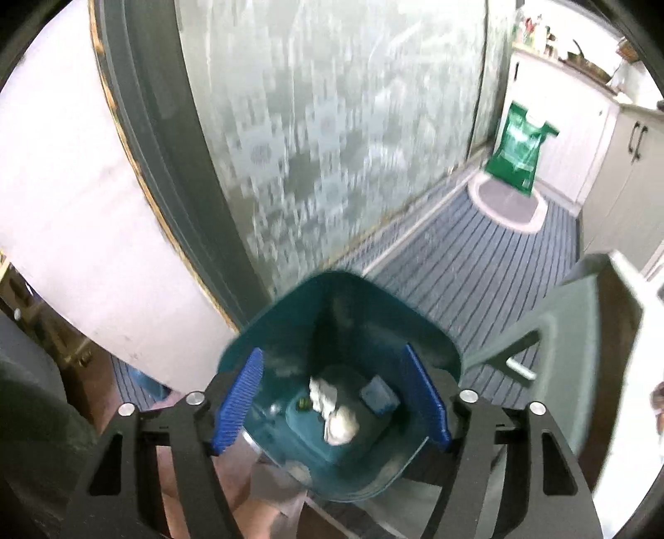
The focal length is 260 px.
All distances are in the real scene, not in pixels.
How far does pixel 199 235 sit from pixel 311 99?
0.216 m

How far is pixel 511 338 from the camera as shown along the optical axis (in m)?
0.237

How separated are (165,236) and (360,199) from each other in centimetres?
36.7

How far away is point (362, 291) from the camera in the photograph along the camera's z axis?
1.077 feet

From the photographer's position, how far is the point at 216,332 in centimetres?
31.9

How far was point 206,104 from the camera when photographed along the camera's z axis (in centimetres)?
18.1

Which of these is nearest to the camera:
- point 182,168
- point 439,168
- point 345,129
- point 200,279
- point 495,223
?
point 182,168

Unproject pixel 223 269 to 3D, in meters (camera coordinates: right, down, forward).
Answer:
(-0.139, -0.013, 0.305)

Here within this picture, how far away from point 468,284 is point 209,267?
0.641 metres

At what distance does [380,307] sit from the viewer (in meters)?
0.323

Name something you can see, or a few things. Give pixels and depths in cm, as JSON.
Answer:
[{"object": "dark teal trash bin", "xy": [365, 315], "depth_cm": 35.3}, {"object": "blue wet-wipe packet", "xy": [376, 396], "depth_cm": 45.3}]

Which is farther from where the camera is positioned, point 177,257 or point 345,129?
point 345,129

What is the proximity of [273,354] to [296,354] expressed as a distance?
6.1 centimetres

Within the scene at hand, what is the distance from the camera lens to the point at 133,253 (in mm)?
176

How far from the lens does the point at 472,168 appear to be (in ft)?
2.983

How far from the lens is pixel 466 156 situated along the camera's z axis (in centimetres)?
81.0

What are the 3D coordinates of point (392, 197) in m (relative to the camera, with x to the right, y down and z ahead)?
(0.142, -0.193, 0.564)

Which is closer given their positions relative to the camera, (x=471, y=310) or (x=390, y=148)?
(x=390, y=148)
